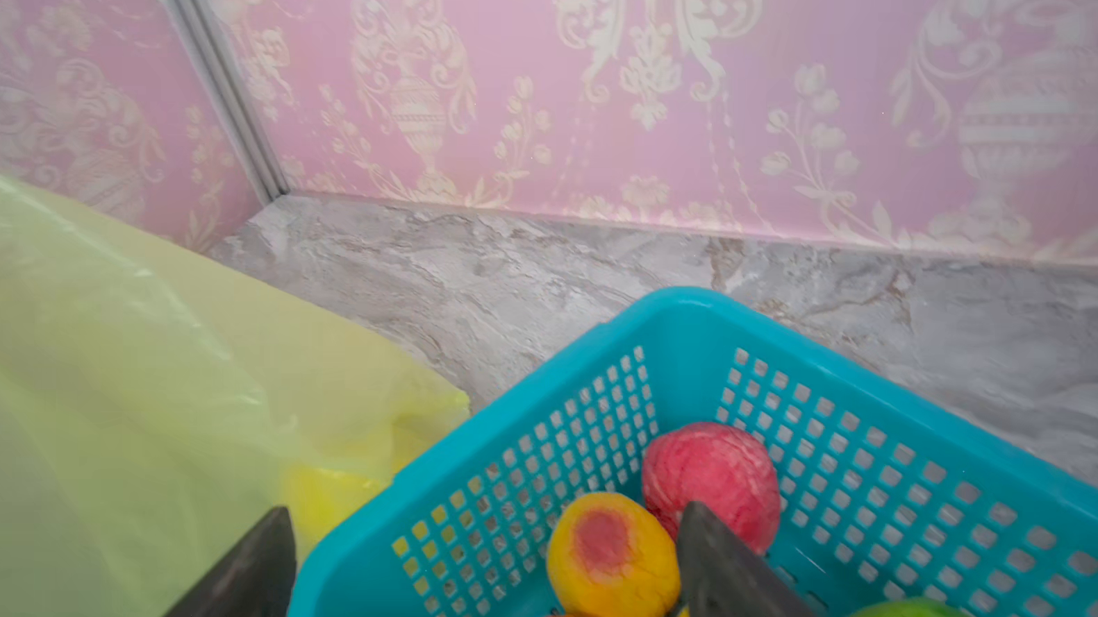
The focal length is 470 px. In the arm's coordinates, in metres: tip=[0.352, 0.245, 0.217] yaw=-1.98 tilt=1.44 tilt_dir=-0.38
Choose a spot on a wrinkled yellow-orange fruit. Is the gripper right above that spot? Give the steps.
Wrinkled yellow-orange fruit: pixel (614, 578)
Going straight down, the gripper lands: below the picture
Gap right in the picture ≈ 0.036 m
Gap up in the picture ≈ 0.050 m
Picture right, in the arm's axes = (cos(yaw), sin(yaw)) = (cos(-1.98), sin(-1.98)) = (-0.398, -0.917)
Picture up, in the arm's axes = (-sin(yaw), cos(yaw)) = (0.917, -0.398)
Move = gap right × picture right + gap up × picture up = 0.036 × (-0.398, -0.917) + 0.050 × (0.917, -0.398) = (0.032, -0.053) m
New position = tip + move = (0.352, 0.245) + (0.032, -0.053) = (0.384, 0.192) m
Length of the move = √(0.032² + (-0.053)²) = 0.062 m
Lined up (within 0.02 m)? 0.062 ≥ 0.02, so no
